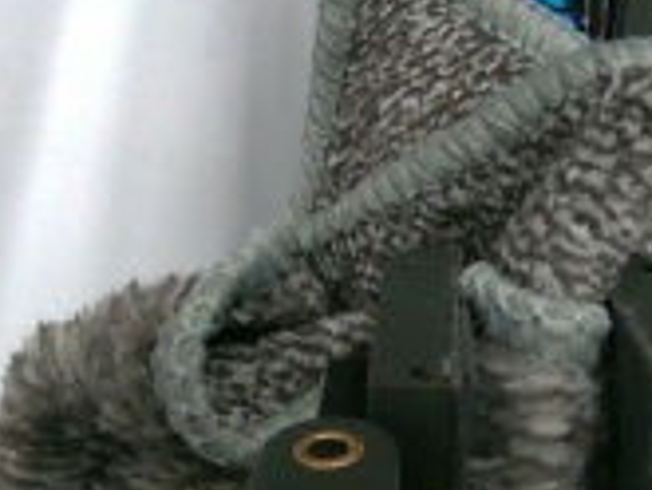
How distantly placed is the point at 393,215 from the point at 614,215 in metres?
0.029

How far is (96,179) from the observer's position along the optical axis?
221 mm

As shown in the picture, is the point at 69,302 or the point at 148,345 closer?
the point at 148,345

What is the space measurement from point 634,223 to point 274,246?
47 mm

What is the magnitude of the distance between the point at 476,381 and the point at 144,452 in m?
0.047

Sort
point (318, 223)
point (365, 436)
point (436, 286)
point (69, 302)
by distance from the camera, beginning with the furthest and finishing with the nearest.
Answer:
point (69, 302) > point (318, 223) > point (436, 286) > point (365, 436)

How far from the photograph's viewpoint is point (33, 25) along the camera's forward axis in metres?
0.245

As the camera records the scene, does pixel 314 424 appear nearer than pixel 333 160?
Yes

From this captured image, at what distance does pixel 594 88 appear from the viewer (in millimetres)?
92

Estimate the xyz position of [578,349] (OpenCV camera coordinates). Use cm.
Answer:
(2.7, 1.1, 8.8)

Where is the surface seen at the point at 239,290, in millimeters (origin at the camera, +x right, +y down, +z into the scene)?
(-11, 6, 115)

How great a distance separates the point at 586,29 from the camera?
0.428 feet

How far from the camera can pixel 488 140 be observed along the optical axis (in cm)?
9.8

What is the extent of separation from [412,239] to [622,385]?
0.113ft

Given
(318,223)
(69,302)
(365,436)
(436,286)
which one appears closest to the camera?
(365,436)

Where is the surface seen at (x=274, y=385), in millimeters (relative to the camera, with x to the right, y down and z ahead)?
(-6, 17, 109)

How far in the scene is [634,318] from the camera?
85 mm

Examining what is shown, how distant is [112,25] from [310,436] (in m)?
0.197

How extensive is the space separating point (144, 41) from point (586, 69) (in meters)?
0.172

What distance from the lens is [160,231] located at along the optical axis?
214 mm

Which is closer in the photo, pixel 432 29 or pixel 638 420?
pixel 638 420

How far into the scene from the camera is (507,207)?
10.1cm

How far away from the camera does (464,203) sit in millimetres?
104
